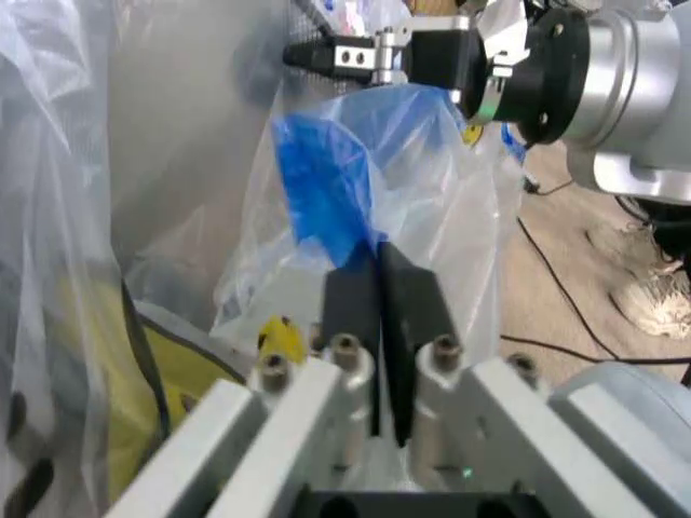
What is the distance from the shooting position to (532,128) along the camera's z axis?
0.833 ft

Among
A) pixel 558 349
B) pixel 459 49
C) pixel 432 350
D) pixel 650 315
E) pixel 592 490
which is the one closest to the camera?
pixel 592 490

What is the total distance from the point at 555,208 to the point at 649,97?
1.243 m

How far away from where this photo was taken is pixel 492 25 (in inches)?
8.87

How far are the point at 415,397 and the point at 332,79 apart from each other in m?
0.197

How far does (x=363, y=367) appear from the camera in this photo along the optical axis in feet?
0.290

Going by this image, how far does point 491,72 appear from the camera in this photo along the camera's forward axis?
0.741 ft

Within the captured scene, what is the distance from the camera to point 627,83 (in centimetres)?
22.5

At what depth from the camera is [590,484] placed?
5.5cm

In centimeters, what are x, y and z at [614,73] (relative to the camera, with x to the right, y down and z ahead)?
(17.6, -9.1, 22.6)

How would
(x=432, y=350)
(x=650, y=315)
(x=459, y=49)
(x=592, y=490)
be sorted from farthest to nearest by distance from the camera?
(x=650, y=315) → (x=459, y=49) → (x=432, y=350) → (x=592, y=490)

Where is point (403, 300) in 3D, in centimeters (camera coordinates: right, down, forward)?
(1.8, 0.9, 10.5)

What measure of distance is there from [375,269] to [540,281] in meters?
1.001

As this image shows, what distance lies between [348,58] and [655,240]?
144.9 cm

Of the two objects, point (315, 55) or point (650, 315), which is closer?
point (315, 55)

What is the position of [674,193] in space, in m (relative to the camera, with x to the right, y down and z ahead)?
(0.243, -0.037, 0.256)

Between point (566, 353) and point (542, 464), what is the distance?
3.030ft

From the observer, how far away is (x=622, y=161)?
0.832 feet

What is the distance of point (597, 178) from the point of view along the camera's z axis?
0.849 feet

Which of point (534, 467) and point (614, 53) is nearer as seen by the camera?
point (534, 467)

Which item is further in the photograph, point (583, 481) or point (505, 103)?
point (505, 103)

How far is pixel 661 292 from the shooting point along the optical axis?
40.71 inches

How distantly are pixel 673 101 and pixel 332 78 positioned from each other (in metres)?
0.224
